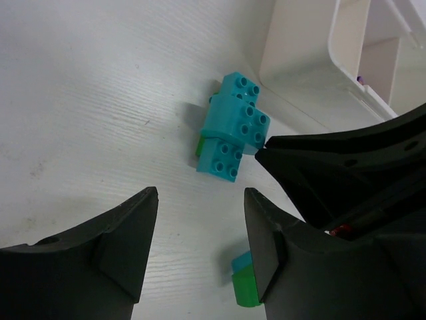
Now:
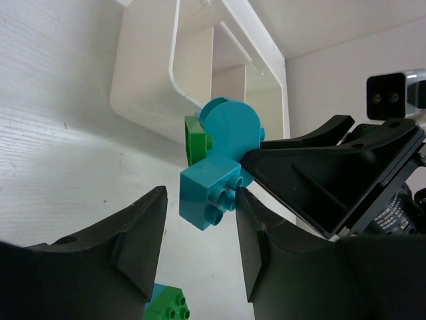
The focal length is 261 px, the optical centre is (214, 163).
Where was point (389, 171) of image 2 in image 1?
moved
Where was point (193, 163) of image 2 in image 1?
moved
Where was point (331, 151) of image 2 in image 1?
moved
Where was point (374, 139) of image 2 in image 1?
moved
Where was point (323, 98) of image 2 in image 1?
out of view
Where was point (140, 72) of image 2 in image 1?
[296, 42]
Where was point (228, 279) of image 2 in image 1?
hidden
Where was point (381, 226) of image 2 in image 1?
out of view
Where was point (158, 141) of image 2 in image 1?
[295, 111]
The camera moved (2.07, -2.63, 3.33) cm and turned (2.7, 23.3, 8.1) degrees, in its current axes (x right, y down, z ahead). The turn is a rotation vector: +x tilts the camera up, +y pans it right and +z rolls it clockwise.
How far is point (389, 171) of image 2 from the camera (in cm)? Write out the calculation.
Same point in image 1: it moved, so can't triangulate
Depth by eye ≈ 18.2 cm
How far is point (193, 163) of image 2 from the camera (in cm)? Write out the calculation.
Same point in image 1: it moved, so can't triangulate
Depth by eye ≈ 15.9 cm
